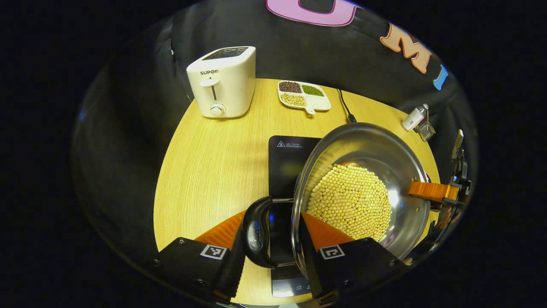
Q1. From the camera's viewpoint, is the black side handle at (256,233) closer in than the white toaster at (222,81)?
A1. Yes

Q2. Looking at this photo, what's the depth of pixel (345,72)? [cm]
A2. About 34.7 centimeters

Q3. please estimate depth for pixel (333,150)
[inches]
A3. About 7.1 inches

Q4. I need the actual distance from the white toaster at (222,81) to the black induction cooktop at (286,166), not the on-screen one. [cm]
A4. About 19.9 centimeters

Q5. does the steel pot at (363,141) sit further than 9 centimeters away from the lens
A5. Yes

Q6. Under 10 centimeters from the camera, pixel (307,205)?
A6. No

